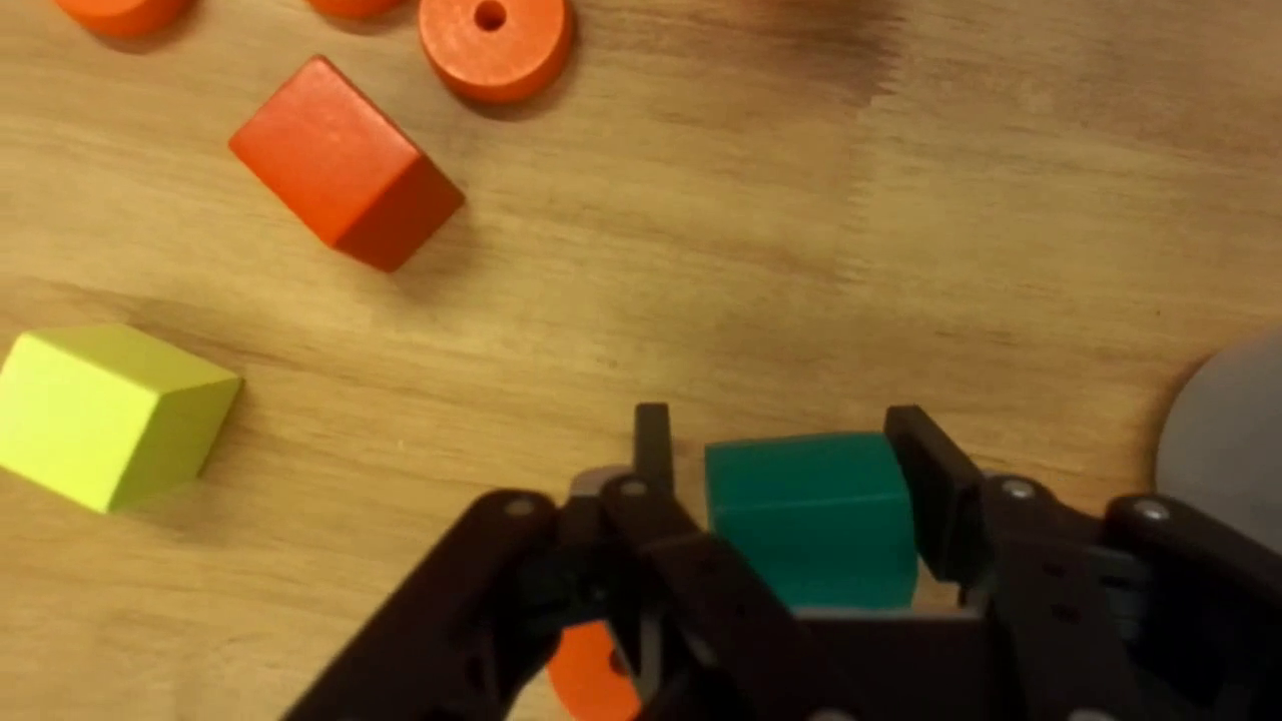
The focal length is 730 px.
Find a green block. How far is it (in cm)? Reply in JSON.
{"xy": [113, 402], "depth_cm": 15.4}
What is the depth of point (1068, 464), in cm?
17.7
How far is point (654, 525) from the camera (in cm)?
11.3
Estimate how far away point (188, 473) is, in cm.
17.7
